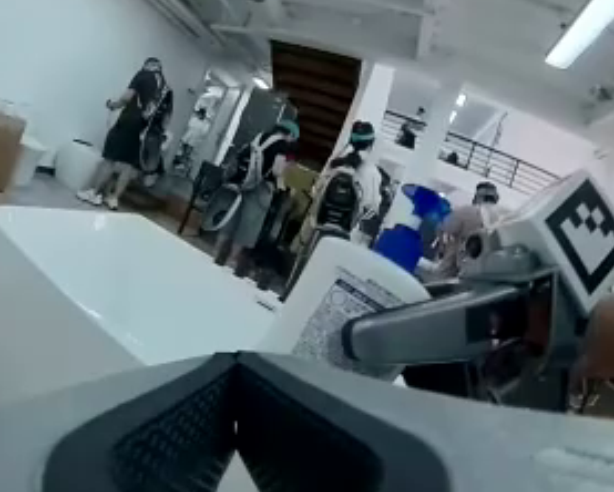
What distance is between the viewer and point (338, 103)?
4468 millimetres

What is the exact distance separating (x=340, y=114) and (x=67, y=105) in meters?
3.543

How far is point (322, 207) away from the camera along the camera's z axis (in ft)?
7.884

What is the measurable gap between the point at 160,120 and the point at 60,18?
157.1 centimetres

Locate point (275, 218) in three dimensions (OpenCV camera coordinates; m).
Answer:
(-0.310, -0.278, 3.403)

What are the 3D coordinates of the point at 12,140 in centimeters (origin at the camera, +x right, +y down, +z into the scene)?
(-230.2, -77.5, 192.5)

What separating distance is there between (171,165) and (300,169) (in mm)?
2837

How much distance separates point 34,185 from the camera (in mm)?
2583

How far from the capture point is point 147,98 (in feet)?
9.400

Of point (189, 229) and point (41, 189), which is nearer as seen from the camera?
point (41, 189)

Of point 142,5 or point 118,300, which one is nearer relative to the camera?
point 118,300

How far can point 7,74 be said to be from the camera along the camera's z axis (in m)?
2.130

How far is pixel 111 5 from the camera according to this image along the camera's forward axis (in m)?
2.809

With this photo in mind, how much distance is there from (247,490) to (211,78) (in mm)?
5664

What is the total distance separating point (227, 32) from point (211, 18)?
0.294 meters

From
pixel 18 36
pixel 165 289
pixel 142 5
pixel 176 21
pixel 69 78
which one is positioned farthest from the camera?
pixel 176 21

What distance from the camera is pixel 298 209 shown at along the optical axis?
3.816 m

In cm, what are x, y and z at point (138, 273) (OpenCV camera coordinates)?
(-68.2, 13.0, 127.3)

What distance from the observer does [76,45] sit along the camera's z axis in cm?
267.1

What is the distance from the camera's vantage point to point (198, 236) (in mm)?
3799

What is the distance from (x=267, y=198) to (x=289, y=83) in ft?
8.140

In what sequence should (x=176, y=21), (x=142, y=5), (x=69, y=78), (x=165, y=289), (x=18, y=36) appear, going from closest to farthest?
1. (x=165, y=289)
2. (x=18, y=36)
3. (x=69, y=78)
4. (x=142, y=5)
5. (x=176, y=21)

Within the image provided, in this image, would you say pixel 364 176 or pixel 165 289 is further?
pixel 364 176
